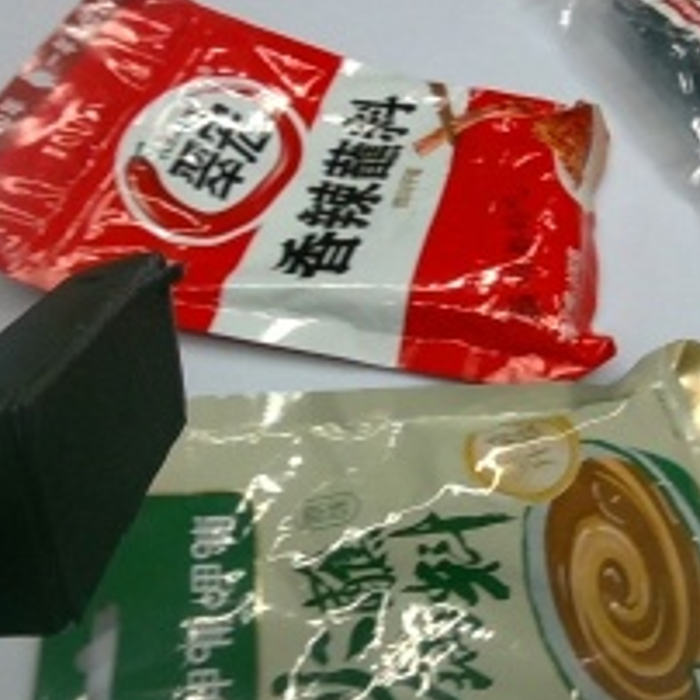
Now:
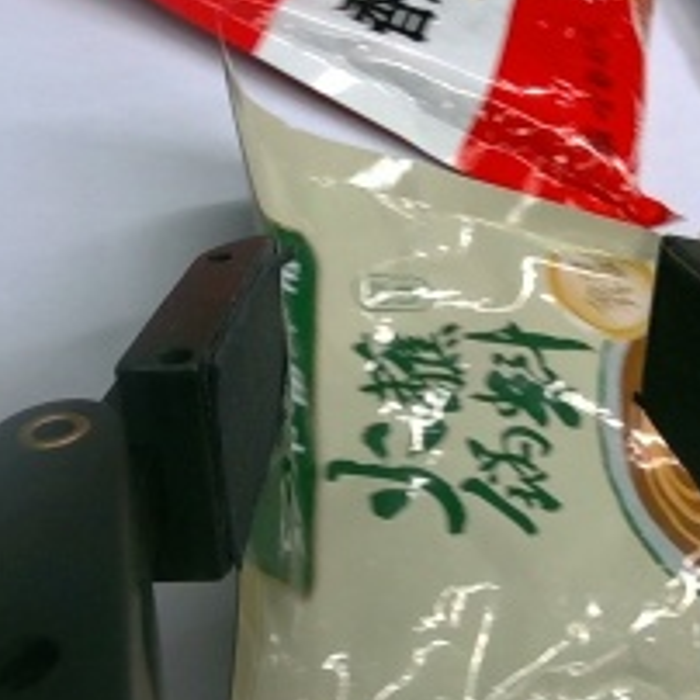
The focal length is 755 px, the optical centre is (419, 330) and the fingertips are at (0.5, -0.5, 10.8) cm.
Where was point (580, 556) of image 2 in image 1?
out of view
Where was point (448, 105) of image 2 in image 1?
[379, 318]
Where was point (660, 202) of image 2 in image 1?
[608, 337]
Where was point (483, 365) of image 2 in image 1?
[410, 558]
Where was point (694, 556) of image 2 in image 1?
out of view
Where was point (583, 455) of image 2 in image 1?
[516, 625]
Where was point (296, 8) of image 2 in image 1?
[239, 281]
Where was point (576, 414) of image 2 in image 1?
[504, 585]
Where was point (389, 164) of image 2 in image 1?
[317, 399]
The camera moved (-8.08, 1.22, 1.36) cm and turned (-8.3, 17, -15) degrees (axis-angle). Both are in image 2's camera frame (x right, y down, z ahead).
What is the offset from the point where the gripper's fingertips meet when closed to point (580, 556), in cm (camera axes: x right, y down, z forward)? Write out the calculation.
Same point in image 1: out of view, so can't triangulate
Depth by eye: about 15.3 cm
Right of the camera = (x - centre x) * depth / focal length = (580 - 419) * 15.3 / 755 = 3.3 cm
Down from the camera = (y - centre y) * depth / focal length = (556 - 330) * 15.3 / 755 = 4.6 cm
From the fingertips = (right, down, depth) - fingertips = (3.3, 4.6, 15.3) - (0.5, -0.5, 10.8) = (2.8, 5.1, 4.5) cm
If I closed now, would that point be between the fingertips? no
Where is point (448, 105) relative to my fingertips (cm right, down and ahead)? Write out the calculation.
Same point in image 1: (379, 318)
Lens distortion: small
Corrected for the turn = (379, 318) rotated by (8.3, -17, 15) degrees = (164, 162)
Shift in x = 164 - 448 = -284 px
Pixels from centre = 164 - 419 = -255 px
Depth = (focal length * move right - pixels from centre * move ahead) / shift = (755 * (-8.08) - (-255) * 1.36) / (-284) = (-6100.4 - (-346.8)) / (-284) = -5753.6 / (-284) = 20.3 cm
Right of the camera = (x - centre x) * depth / focal length = (448 - 419) * 20.3 / 755 = 0.8 cm
Down from the camera = (y - centre y) * depth / focal length = (105 - 330) * 20.3 / 755 = -6.0 cm
From the fingertips = (right, down, depth) - fingertips = (0.8, -6.0, 20.3) - (0.5, -0.5, 10.8) = (0.3, -5.5, 9.5) cm
If I closed now, would that point be between the fingertips? no
